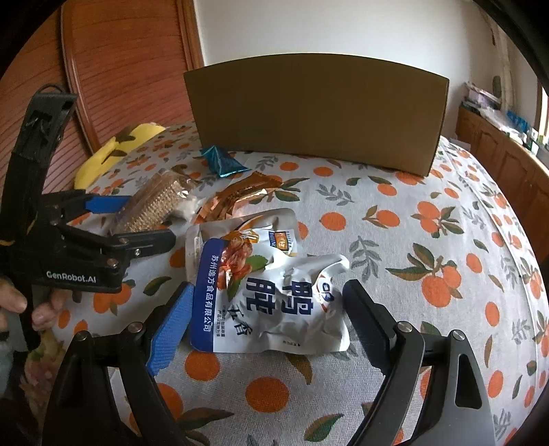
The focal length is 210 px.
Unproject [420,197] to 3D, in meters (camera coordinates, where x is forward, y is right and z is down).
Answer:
(0.169, 0.151, -0.030)

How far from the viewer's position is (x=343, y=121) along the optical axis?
189 mm

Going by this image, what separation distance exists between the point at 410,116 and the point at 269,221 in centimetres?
17.5

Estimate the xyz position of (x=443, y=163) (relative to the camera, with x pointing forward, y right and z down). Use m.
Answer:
(0.215, 0.251, -0.092)

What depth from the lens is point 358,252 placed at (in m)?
0.14

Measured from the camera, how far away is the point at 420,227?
143 mm

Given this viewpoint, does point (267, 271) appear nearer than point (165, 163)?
Yes

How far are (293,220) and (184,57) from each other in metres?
1.21

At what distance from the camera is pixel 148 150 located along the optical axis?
13.27 inches

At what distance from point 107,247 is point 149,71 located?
989 millimetres

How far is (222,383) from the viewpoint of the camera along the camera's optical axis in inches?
3.35

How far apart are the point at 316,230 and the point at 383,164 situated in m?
0.13

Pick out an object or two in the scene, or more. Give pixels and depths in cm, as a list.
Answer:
- cloth-covered tabletop (428, 213): 15.2 cm
- silver pouch (271, 285): 10.5 cm

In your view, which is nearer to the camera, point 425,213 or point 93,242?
point 93,242

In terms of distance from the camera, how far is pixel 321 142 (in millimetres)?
216

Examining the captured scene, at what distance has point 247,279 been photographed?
109 millimetres

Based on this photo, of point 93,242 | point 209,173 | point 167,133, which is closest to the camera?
point 93,242

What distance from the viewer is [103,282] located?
8.8 cm
